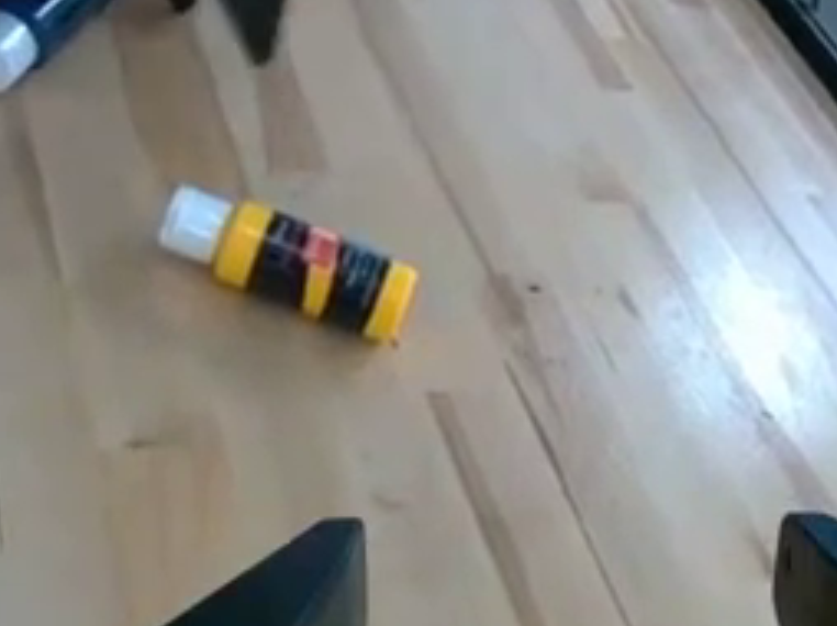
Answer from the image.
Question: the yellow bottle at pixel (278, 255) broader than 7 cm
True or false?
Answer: false

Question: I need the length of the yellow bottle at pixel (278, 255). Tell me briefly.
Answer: Estimated 10.0 cm.

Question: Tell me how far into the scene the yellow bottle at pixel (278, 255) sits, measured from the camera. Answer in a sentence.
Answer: The yellow bottle at pixel (278, 255) sits about 42.0 cm away.

